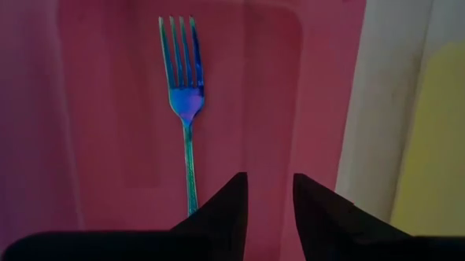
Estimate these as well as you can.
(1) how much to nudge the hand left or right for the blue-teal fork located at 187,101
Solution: left 58 mm
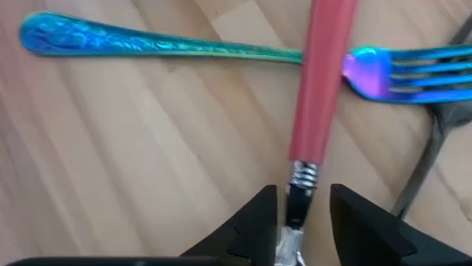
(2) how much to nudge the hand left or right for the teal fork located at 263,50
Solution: left 17 mm
